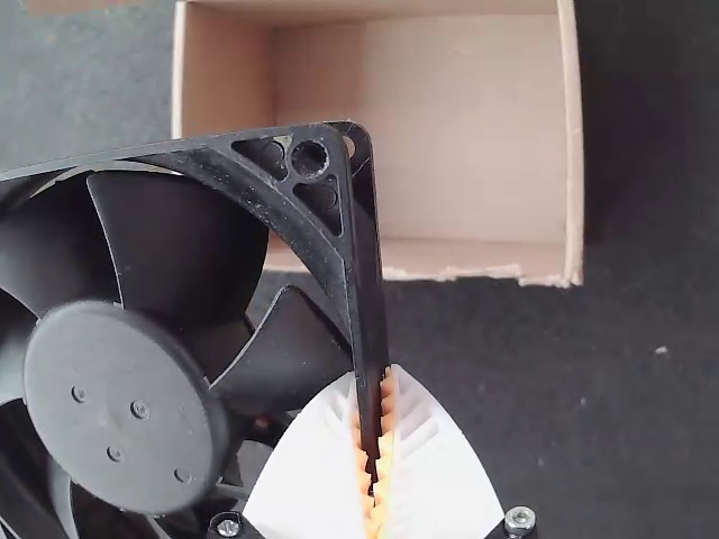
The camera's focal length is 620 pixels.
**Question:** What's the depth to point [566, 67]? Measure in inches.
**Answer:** 8.2 inches

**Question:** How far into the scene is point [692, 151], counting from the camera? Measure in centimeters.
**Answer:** 27.2 centimeters

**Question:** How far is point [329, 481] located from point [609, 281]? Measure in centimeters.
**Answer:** 23.1 centimeters

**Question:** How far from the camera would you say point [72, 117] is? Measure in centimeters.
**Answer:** 41.1 centimeters

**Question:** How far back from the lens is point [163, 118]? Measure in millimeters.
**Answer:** 379 millimeters

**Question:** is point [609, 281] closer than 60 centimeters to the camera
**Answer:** yes

